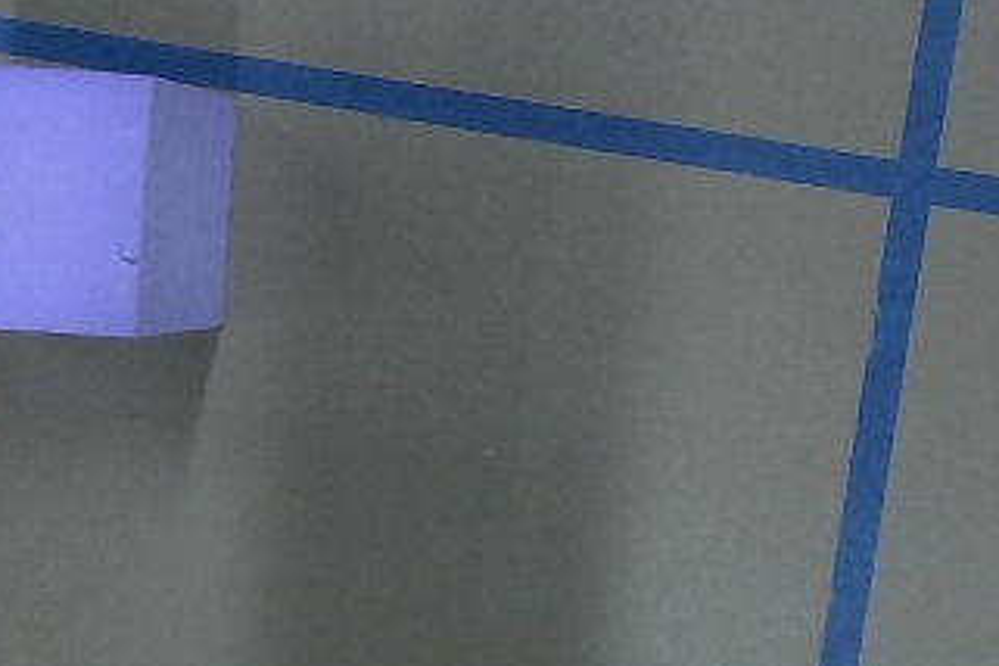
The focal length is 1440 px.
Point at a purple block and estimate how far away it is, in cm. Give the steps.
Position in the image: (57, 197)
Opposite edges: (48, 332), (65, 71)
Size in pixels = √((65 - 48)² + (332 - 71)²) = 262 px
Real size ≈ 5.9 cm
Depth = focal length · real size / size in pixels = 1440 · 5.9 / 262 = 32.4 cm
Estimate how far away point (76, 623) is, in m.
0.381
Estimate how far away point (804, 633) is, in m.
0.366
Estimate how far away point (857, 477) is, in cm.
36.7
